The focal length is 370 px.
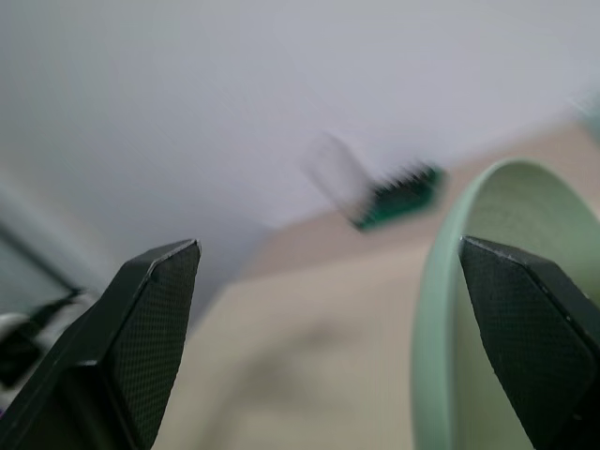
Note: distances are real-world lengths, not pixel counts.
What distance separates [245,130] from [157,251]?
737mm

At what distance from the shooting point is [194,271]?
0.100 meters

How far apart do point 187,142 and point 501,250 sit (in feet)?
2.890

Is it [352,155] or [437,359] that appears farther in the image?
[352,155]

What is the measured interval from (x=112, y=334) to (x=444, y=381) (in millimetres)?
73

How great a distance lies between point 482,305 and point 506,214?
0.094 meters

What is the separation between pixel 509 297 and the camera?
7.9 cm

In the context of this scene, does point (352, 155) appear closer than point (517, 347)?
No

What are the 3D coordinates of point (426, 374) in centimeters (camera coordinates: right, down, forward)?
(3.2, 3.6, 8.8)

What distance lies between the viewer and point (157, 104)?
2.774 ft

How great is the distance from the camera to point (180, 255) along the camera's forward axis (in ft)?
0.290

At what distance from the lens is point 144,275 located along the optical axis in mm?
70

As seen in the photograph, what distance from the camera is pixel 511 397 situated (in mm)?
78

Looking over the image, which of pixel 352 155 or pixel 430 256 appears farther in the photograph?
pixel 352 155

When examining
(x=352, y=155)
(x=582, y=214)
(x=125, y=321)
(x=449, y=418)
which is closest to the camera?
(x=125, y=321)

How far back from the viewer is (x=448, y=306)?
95 millimetres

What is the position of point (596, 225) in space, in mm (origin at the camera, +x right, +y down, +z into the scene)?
(140, 1, 169)

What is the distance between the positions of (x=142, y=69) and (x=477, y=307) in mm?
877

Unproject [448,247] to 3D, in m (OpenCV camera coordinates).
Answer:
(0.043, 0.007, 0.104)

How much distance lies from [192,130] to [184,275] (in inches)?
32.40

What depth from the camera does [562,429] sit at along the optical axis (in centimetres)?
6.5

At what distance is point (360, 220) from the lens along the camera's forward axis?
2.158 ft

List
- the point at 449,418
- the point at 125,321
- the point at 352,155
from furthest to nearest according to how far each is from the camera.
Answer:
the point at 352,155 > the point at 449,418 > the point at 125,321
